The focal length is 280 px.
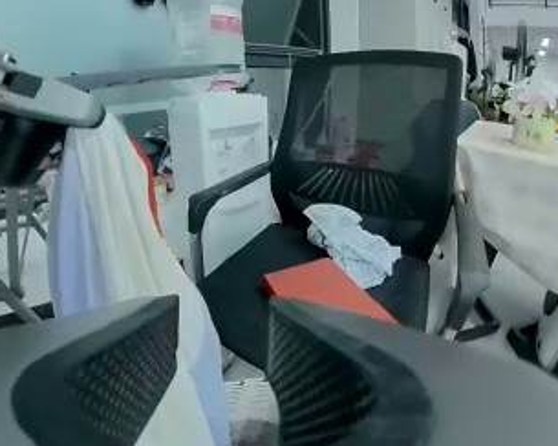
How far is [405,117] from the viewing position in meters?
0.65

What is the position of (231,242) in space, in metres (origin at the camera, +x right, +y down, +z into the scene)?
(-0.180, 0.077, 1.061)

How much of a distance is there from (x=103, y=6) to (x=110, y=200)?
4.347 feet

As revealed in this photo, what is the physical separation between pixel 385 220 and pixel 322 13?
1.76 metres

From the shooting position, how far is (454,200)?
1.932 feet

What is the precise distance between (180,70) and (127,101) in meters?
0.94

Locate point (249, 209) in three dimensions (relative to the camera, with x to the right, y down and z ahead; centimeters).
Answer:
(-11.2, -5.1, 106.9)

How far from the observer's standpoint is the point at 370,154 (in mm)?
700

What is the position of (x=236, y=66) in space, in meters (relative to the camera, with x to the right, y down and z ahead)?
(-0.077, -0.315, 0.495)

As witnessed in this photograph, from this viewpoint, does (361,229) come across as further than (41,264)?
No

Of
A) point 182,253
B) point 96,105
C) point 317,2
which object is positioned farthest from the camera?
point 317,2

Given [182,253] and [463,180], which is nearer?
[463,180]

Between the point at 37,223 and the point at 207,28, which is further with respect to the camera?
the point at 207,28

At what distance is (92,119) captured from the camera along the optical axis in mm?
165

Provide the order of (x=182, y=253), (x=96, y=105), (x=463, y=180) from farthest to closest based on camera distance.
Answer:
(x=182, y=253) > (x=463, y=180) > (x=96, y=105)

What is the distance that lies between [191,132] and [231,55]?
0.998ft

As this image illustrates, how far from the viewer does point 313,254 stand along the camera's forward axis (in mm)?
743

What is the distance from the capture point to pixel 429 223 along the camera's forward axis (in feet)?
2.13

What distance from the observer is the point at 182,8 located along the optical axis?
2.284 ft

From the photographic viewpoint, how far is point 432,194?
624 millimetres

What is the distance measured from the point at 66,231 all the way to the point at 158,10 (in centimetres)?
141.3

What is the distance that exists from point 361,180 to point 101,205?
65.3cm

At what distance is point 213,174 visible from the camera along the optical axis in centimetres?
89.6
